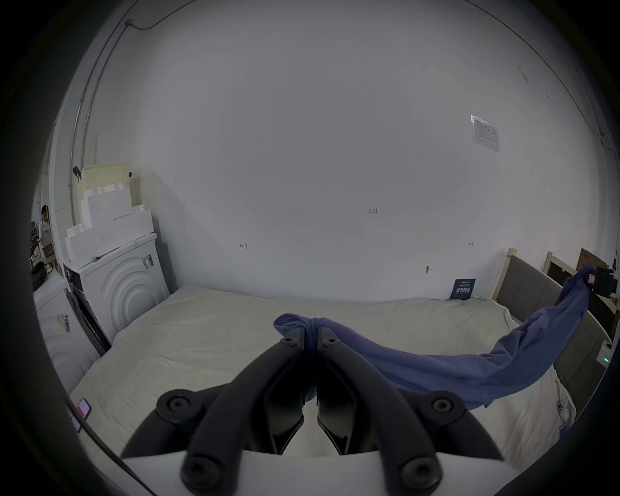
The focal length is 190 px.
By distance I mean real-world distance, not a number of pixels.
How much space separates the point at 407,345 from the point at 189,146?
1.443 metres

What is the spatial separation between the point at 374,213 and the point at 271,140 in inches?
23.02

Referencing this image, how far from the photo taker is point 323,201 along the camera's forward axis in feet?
2.693

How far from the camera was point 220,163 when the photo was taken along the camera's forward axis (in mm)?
817

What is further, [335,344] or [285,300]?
[285,300]

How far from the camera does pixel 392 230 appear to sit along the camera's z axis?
2.687ft

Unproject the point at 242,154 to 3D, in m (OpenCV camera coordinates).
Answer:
(-0.330, -0.456, 0.792)

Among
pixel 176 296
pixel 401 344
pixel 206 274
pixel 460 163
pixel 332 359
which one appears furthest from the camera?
pixel 206 274

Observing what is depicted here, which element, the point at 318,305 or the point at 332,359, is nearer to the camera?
the point at 332,359

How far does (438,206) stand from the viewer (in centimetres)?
74.8

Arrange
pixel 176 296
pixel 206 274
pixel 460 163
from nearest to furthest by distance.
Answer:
pixel 460 163, pixel 176 296, pixel 206 274

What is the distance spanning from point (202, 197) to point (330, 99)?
82.7cm

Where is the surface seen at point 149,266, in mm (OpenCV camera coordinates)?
(-963, 107, 831)

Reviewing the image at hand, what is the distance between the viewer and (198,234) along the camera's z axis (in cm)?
96.4

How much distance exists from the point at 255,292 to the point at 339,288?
18.76 inches

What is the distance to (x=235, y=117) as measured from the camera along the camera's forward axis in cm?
72.9

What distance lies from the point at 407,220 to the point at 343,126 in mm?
524

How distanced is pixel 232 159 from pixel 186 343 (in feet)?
2.834

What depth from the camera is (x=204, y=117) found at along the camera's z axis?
73.6cm

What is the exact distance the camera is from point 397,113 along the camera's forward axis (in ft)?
2.087

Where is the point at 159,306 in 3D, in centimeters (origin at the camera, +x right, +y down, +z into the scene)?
(-79.5, 31.0, 73.4)

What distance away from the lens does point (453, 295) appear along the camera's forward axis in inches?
34.47
